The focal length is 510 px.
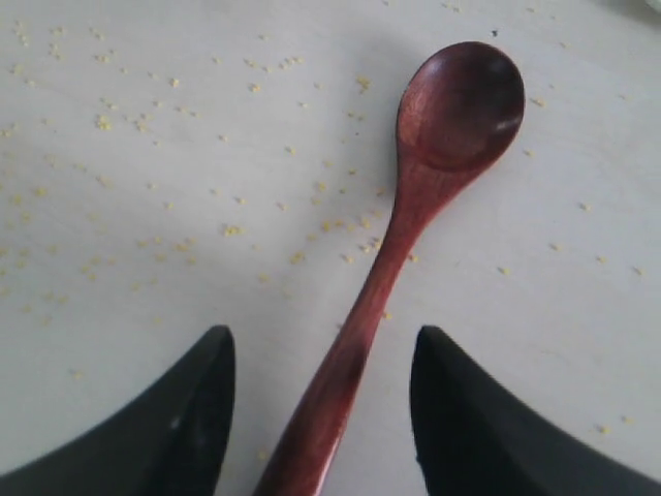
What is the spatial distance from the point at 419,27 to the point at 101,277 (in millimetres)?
150

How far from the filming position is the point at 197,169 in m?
0.173

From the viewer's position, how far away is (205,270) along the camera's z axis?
0.159 metres

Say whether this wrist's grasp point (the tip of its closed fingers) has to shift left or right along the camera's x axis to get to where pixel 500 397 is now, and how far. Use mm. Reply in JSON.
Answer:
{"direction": "right", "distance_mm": 30}

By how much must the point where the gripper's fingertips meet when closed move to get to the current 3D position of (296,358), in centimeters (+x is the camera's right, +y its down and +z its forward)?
(-0.9, 0.7, 3.0)

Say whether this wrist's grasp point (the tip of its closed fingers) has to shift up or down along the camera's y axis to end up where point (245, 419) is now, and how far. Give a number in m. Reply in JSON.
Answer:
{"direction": "down", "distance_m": 0.022}

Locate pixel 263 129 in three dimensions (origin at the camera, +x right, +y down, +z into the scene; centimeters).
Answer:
(-2.3, -3.5, 18.2)

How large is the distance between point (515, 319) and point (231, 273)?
0.089 m

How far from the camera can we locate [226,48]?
19.6 centimetres

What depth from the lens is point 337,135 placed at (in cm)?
18.2

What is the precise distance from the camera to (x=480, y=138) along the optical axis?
6.75 inches

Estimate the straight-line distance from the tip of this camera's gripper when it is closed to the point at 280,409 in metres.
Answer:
0.034

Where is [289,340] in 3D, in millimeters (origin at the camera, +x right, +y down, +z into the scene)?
(-12, 34, 152)

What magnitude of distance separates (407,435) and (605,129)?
0.435ft

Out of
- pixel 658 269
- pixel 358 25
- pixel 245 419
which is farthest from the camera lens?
pixel 358 25

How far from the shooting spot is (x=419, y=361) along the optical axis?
115 millimetres

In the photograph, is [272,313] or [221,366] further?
[272,313]

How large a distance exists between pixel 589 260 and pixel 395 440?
86 millimetres

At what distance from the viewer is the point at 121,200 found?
0.549ft

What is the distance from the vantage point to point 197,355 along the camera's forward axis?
0.098 m

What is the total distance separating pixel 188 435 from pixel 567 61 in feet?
0.638

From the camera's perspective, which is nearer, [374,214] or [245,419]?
[245,419]

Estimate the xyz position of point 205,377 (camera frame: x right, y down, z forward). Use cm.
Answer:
(-2.2, 2.7, 9.0)

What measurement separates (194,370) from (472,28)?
0.577ft

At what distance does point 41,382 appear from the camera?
0.470 feet

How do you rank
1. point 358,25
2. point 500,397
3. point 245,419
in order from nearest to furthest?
point 500,397 → point 245,419 → point 358,25

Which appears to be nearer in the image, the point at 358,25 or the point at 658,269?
the point at 658,269
